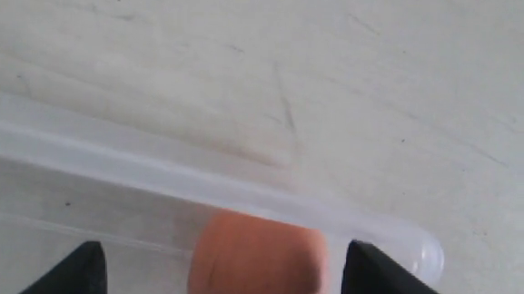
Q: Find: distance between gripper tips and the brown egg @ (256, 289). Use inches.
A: About 0.4 in.
